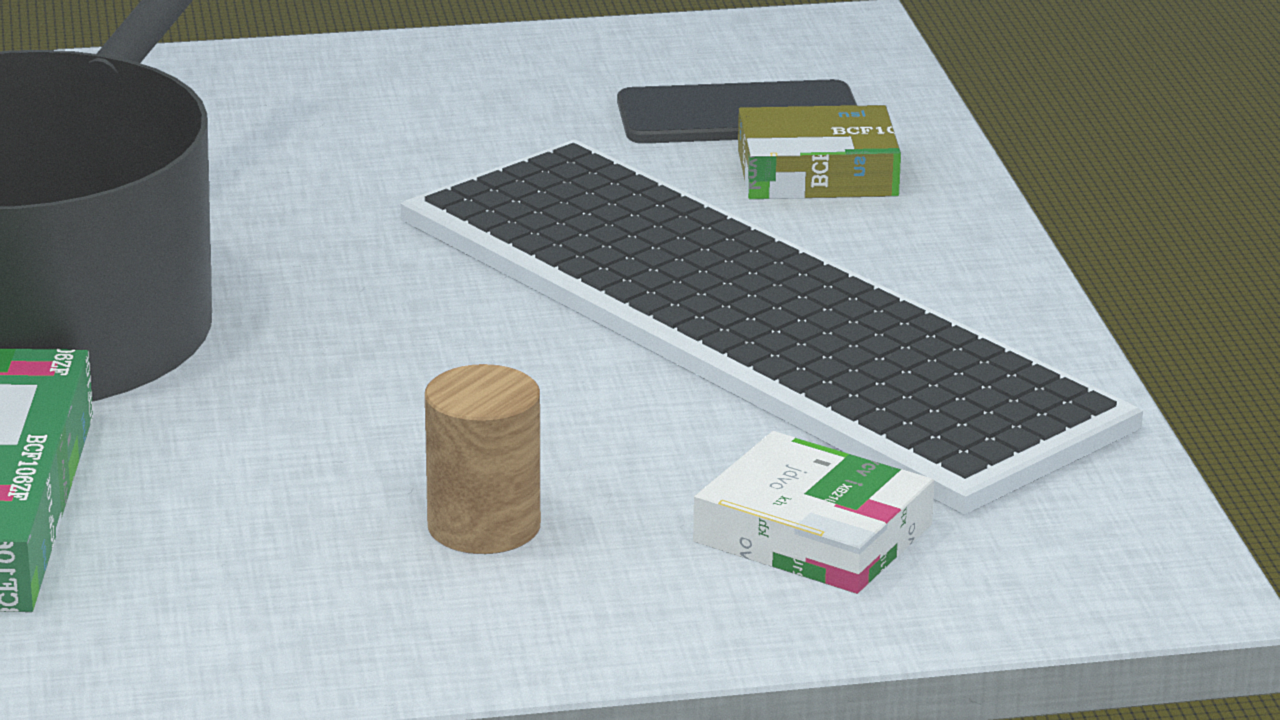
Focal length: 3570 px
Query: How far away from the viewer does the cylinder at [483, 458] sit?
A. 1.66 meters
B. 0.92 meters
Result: A
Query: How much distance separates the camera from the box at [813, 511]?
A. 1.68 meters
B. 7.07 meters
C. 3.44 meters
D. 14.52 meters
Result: A
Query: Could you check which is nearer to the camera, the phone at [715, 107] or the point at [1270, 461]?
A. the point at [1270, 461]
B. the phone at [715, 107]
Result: B
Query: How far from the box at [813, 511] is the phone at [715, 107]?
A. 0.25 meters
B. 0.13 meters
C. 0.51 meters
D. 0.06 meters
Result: C
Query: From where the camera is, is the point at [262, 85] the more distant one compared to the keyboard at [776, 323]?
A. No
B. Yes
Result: B
